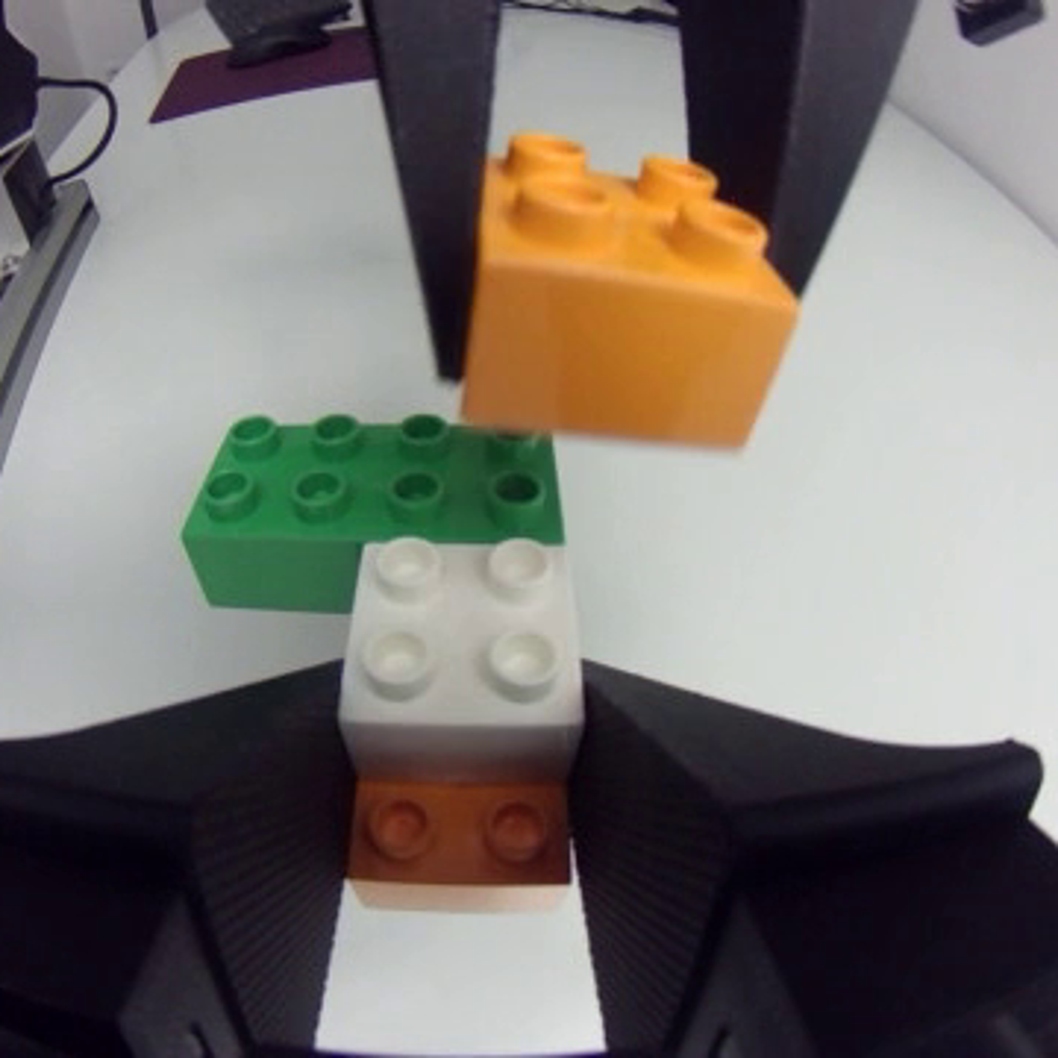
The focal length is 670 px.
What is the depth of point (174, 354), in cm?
32.4
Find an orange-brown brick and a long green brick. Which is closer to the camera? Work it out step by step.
Orange-brown brick: at (636, 307), depth: about 5.6 cm
Long green brick: at (330, 486), depth: about 11.4 cm
Comparison: 5.6 < 11.4
Closer: orange-brown brick
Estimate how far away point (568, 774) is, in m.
0.091
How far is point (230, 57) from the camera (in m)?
0.622
